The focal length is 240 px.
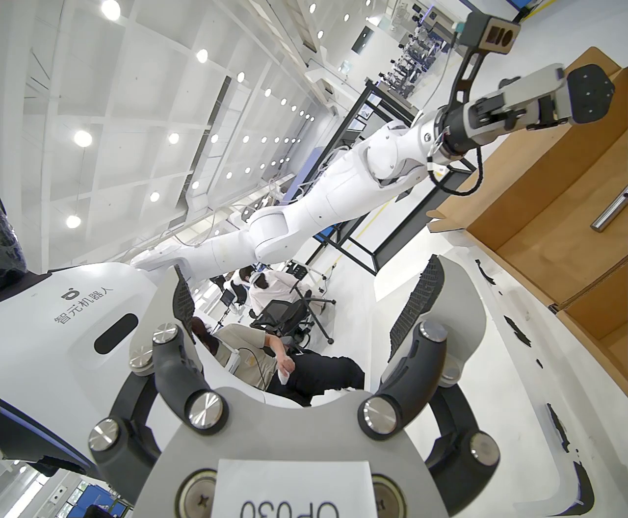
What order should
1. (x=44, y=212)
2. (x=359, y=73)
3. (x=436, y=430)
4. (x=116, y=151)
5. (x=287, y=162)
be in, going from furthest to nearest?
(x=287, y=162) > (x=359, y=73) > (x=116, y=151) > (x=44, y=212) > (x=436, y=430)

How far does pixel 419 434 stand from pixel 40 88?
3835 mm

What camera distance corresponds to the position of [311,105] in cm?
589.6

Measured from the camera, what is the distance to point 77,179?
9.990 feet

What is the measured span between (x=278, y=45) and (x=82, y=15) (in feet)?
11.292

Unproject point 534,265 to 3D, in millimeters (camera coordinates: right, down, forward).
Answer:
(332, 17, 314)

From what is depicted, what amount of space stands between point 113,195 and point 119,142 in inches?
33.05

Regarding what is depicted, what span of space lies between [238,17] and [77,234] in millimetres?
4141

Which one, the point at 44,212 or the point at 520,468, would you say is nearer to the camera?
the point at 520,468

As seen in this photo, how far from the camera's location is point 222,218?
18.048 ft

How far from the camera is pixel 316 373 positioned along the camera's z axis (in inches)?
41.79

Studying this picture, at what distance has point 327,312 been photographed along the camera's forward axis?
9.967ft

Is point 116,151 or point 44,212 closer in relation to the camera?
point 44,212

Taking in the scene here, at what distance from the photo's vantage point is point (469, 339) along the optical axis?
0.248 ft

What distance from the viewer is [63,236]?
329.1cm

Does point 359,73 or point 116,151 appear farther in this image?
point 359,73

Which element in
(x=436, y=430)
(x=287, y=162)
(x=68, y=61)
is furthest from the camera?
(x=287, y=162)

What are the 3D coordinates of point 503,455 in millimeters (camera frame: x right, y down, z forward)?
(211, 208, 223)

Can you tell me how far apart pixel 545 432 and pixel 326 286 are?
11.845 ft

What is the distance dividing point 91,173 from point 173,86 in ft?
5.534

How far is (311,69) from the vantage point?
522.4 centimetres

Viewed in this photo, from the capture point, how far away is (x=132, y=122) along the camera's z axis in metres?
3.199

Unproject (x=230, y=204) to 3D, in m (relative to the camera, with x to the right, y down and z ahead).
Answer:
(-1.639, -1.127, 5.569)
